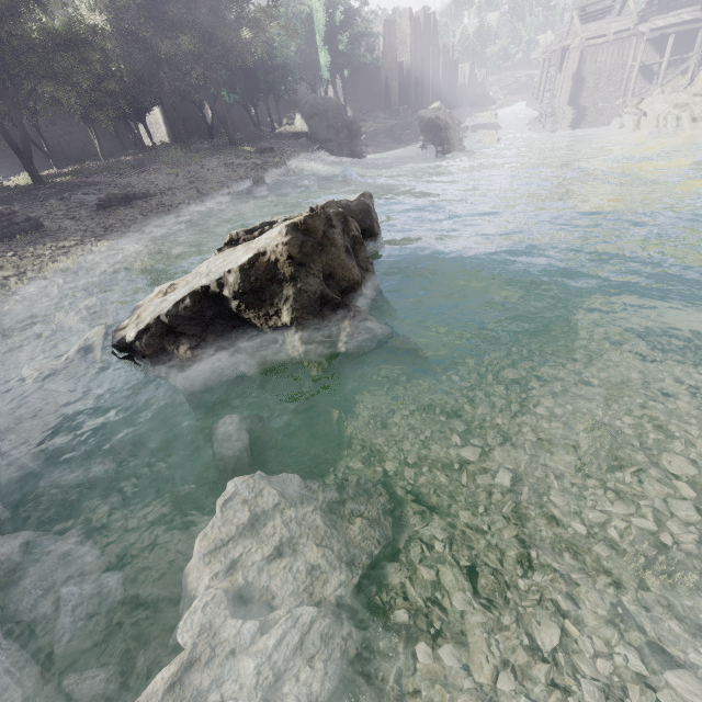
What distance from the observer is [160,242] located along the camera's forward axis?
9.95 meters

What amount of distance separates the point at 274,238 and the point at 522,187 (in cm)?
1583

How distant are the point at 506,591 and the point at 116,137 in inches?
1695

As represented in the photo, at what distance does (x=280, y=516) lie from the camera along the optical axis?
3332mm

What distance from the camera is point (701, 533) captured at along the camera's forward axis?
10.3ft

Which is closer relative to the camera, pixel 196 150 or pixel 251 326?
pixel 251 326

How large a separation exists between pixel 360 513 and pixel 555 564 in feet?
5.96

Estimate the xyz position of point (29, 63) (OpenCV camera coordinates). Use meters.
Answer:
(-10.60, -9.48, 11.56)

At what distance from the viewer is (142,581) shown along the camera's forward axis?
3471 mm

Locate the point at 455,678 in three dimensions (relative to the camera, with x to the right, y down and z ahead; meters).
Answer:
(0.79, 2.48, 2.65)

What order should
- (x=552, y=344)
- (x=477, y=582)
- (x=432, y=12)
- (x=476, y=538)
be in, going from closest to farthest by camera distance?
(x=477, y=582) → (x=476, y=538) → (x=552, y=344) → (x=432, y=12)

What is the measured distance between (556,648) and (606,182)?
44.5 ft

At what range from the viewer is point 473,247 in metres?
9.98

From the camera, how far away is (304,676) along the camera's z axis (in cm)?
256

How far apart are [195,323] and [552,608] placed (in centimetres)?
468

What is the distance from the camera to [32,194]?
12336 millimetres

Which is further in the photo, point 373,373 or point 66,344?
point 66,344

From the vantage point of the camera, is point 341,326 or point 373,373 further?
point 373,373

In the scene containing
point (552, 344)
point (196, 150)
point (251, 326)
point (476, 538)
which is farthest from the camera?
point (196, 150)

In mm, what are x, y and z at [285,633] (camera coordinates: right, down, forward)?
(-494, 2139, 2658)

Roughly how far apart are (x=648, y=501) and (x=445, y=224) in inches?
382

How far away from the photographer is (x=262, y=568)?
9.84ft

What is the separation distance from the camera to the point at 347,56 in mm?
36188
